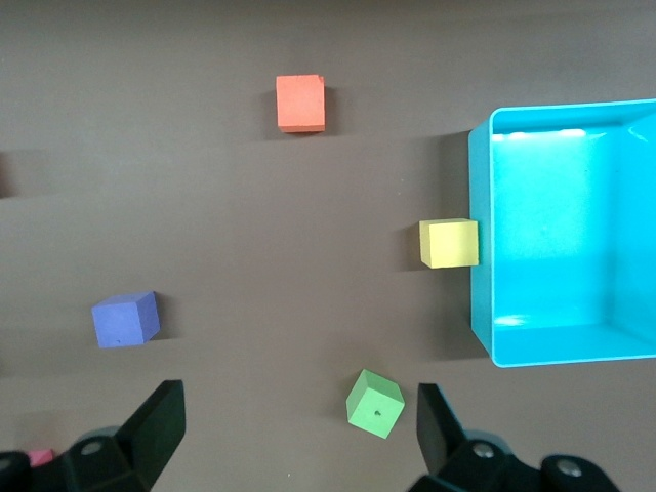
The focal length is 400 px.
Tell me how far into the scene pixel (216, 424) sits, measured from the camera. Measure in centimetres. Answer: 61.9 centimetres.
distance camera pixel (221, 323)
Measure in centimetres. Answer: 59.6 centimetres.
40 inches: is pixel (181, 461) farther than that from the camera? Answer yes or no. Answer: No.
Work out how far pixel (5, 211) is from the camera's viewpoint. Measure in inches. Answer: 22.4 inches.
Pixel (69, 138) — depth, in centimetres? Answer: 55.5 centimetres.
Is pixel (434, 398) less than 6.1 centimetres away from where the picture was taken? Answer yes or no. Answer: No.
